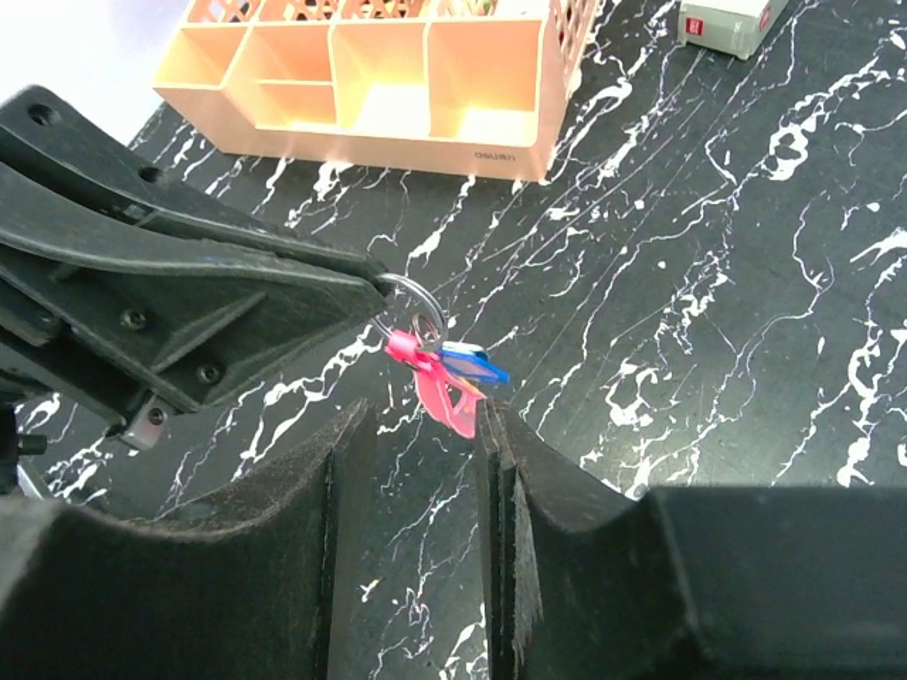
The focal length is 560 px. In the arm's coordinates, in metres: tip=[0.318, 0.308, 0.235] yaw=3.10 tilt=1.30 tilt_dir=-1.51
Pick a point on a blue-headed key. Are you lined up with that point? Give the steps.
Blue-headed key: pixel (475, 369)
Spot straight below the gripper: (554, 502)
Gap right in the image ≈ 0.004 m
Gap up in the image ≈ 0.023 m
Image right, in the arm's axes = (cos(yaw), sin(yaw)) = (cos(3.10), sin(3.10)) = (-0.999, 0.042)
Image up, in the arm's axes = (-sin(yaw), cos(yaw)) = (-0.042, -0.999)
Move = gap right · image right + gap up · image up = 0.004 · (-0.999, 0.042) + 0.023 · (-0.042, -0.999) = (-0.005, -0.023) m
Target = tip + move = (0.318, 0.308) + (-0.005, -0.023) = (0.313, 0.285) m
Distance to move = √((-0.005)² + (-0.023)²) = 0.024 m
Lined up (within 0.02 m)? 0.024 ≥ 0.02, so no
